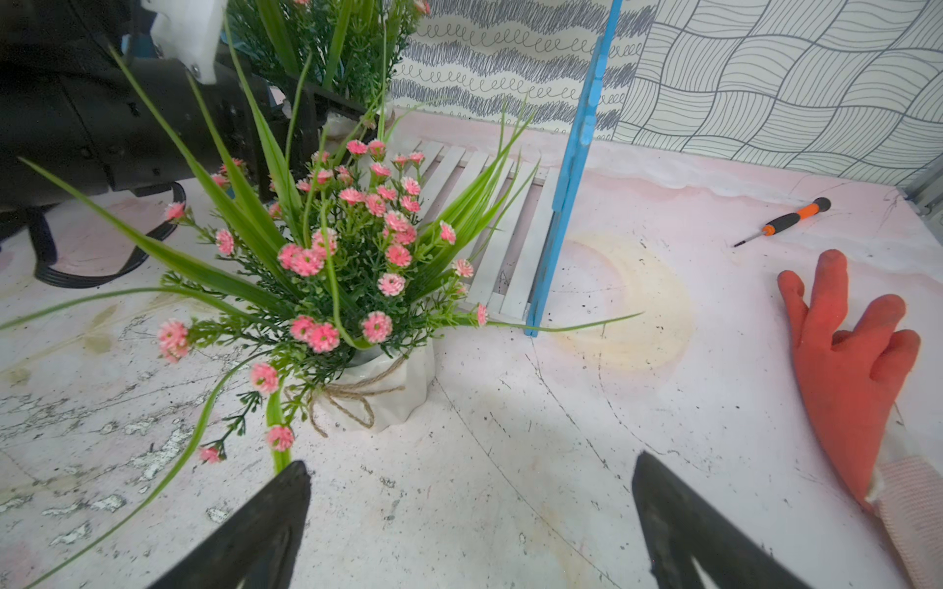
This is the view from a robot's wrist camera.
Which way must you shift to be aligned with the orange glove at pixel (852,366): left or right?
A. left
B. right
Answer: B
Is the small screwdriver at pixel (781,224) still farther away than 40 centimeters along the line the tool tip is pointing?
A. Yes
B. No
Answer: B
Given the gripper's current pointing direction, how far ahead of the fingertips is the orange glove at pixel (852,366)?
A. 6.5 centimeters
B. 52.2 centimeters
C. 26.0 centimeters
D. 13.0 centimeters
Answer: D
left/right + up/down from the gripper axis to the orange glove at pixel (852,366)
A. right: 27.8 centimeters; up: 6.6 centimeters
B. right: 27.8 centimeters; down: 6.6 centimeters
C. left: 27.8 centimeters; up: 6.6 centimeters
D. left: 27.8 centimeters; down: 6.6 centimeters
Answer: B
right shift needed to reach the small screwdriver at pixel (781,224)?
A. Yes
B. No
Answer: A
